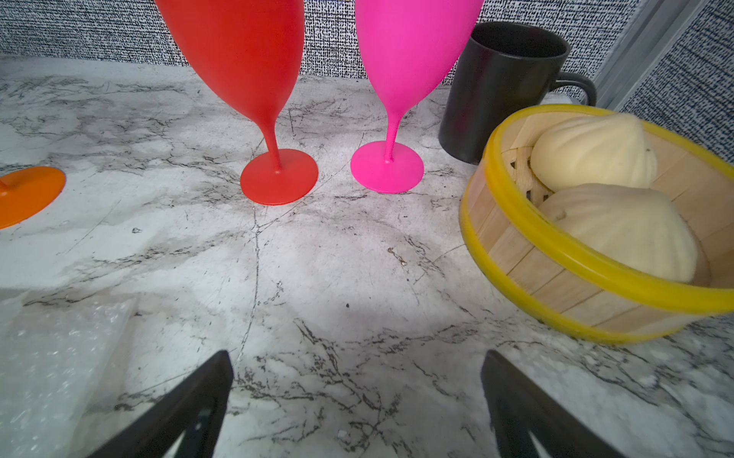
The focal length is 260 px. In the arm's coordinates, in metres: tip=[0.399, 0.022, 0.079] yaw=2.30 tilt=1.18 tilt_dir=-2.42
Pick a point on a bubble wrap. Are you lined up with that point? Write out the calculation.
Bubble wrap: at (57, 344)
Going straight down, the gripper lands at: (356, 400)
Error right in the picture ≈ -0.190 m
Error up in the picture ≈ 0.026 m
Picture right, in the arm's axes = (cos(yaw), sin(yaw)) = (cos(2.30), sin(2.30)) = (-0.666, 0.746)
Picture up, in the arm's axes = (-sin(yaw), cos(yaw)) = (-0.746, -0.666)
Move = error right × picture right + error up × picture up = -0.190 × (-0.666, 0.746) + 0.026 × (-0.746, -0.666) = (0.107, -0.159) m
New position = tip + move = (0.399, 0.022) + (0.107, -0.159) = (0.506, -0.137) m
Length of the move = √(0.107² + (-0.159)²) = 0.192 m
Lined up (within 0.02 m)? 0.192 ≥ 0.02, so no
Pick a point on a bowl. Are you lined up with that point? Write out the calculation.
Bowl: at (590, 296)
Going straight down, the gripper lands at: (356, 400)
Error right in the picture ≈ 0.127 m
Error up in the picture ≈ 0.041 m
Picture right, in the arm's axes = (cos(yaw), sin(yaw)) = (cos(2.30), sin(2.30)) = (-0.666, 0.746)
Picture up, in the arm's axes = (-sin(yaw), cos(yaw)) = (-0.746, -0.666)
Move = error right × picture right + error up × picture up = 0.127 × (-0.666, 0.746) + 0.041 × (-0.746, -0.666) = (-0.115, 0.067) m
New position = tip + move = (0.399, 0.022) + (-0.115, 0.067) = (0.284, 0.089) m
Length of the move = √((-0.115)² + 0.067²) = 0.133 m
Lined up (within 0.02 m)? 0.133 ≥ 0.02, so no
